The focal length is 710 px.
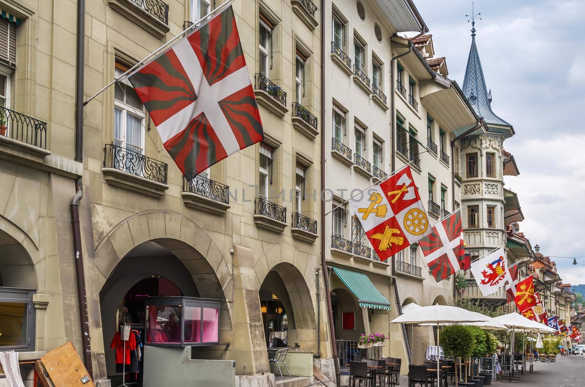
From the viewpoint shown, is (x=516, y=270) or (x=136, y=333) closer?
(x=136, y=333)

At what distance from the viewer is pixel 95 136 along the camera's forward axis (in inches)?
508

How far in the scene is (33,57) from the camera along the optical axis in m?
11.6

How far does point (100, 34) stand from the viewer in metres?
13.2

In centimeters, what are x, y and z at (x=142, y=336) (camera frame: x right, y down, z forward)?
(-375, 358, 1775)

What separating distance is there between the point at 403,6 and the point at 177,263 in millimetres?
16457

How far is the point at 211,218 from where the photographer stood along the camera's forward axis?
54.1 feet

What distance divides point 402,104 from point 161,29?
19.0 meters

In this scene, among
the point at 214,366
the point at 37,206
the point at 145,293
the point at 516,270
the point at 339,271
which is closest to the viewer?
the point at 37,206

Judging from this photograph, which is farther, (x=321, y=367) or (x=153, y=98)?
(x=321, y=367)

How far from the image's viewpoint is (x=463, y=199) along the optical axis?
45906 millimetres

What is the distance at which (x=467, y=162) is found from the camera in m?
46.9

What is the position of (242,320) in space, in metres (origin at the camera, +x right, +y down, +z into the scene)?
(-1.19, 3.03, 16.86)

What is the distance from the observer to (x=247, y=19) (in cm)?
1870

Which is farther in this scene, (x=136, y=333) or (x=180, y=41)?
(x=136, y=333)

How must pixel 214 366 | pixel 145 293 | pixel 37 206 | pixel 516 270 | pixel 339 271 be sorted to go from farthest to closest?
pixel 516 270
pixel 339 271
pixel 145 293
pixel 214 366
pixel 37 206

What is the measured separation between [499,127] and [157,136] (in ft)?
121

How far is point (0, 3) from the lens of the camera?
36.1 feet

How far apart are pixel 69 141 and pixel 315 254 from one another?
1153cm

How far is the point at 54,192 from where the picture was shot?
456 inches

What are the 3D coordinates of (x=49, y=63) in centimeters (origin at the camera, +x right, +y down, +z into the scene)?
(-407, -218, 1189)

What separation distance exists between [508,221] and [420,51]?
30774 mm

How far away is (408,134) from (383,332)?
978cm
